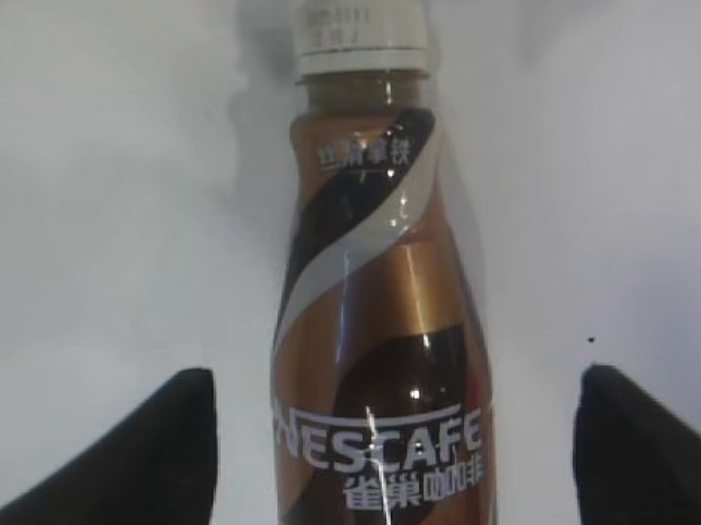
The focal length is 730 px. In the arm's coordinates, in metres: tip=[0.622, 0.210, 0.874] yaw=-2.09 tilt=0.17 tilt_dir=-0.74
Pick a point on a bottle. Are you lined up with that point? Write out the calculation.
Bottle: pixel (381, 388)
Spot straight below the gripper: (388, 321)
Offset right in the picture ≈ -0.002 m
Offset up in the picture ≈ -0.015 m
Picture right, in the arm's axes = (cos(yaw), sin(yaw)) = (cos(-2.09), sin(-2.09)) = (-0.496, -0.868)
Picture up, in the arm's axes = (-sin(yaw), cos(yaw)) = (0.868, -0.496)
Move = offset right * picture right + offset up * picture up = -0.002 * (-0.496, -0.868) + (-0.015) * (0.868, -0.496) = (-0.012, 0.009) m
Goal = tip + move = (0.622, 0.210) + (-0.012, 0.009) = (0.610, 0.219) m
Distance to move = sqrt((-0.012)^2 + 0.009^2) = 0.015 m
Lined up (within 0.02 m)? 0.015 < 0.02, so yes
